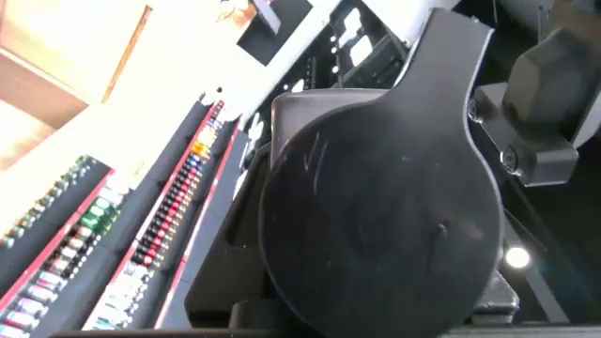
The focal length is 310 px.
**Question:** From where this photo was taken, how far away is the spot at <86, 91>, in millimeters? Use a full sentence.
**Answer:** From where the picture was taken, the spot at <86, 91> is about 781 mm away.

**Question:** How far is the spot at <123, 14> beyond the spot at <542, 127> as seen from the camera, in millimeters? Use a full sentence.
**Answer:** The spot at <123, 14> is more remote from the camera than the spot at <542, 127> by 482 mm.

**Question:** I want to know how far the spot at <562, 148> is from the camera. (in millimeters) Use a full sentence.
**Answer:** The camera sees the spot at <562, 148> at a depth of 178 mm.

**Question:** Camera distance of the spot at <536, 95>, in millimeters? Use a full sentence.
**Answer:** The camera depth at the spot at <536, 95> is 185 mm.

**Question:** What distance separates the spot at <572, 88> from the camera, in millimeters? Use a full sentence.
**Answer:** The camera sees the spot at <572, 88> at a depth of 179 mm.

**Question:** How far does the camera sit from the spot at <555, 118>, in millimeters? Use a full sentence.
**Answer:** The camera sees the spot at <555, 118> at a depth of 190 mm.

